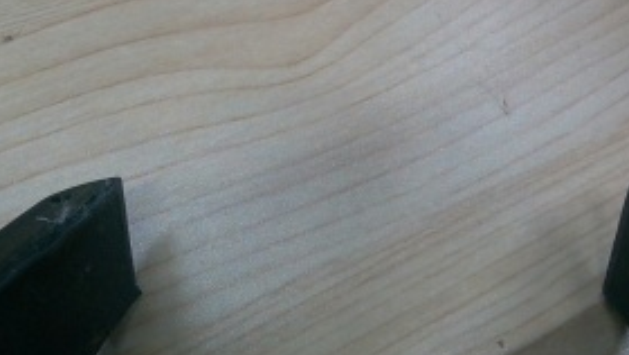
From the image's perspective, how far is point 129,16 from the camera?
12.5 centimetres

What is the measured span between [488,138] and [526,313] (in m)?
0.039

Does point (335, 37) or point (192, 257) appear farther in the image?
point (335, 37)

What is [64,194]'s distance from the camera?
0.259 ft

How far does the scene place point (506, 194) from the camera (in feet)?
0.341

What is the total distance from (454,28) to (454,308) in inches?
2.78

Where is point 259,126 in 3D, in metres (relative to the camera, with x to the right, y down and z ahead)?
(-0.012, -0.011, 0.111)

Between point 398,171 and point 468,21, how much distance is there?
1.89 inches

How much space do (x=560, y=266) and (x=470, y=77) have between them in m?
0.048

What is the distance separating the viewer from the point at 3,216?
0.102 meters

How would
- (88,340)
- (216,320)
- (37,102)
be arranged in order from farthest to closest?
(37,102), (216,320), (88,340)

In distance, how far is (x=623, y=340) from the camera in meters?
0.091

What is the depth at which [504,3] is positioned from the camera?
12.7 cm

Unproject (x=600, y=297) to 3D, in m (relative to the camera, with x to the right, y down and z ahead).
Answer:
(0.057, 0.024, 0.095)

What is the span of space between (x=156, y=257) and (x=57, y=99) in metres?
0.047

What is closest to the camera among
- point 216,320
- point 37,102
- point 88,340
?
point 88,340

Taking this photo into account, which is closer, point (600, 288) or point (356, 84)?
point (600, 288)

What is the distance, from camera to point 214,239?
0.326 ft

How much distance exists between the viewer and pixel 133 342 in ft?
0.298

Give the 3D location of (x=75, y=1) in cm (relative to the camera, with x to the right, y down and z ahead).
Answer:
(-6.2, -4.6, 12.8)

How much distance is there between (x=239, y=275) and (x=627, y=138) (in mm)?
92

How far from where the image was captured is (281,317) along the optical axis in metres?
0.093

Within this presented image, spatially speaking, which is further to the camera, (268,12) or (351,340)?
(268,12)
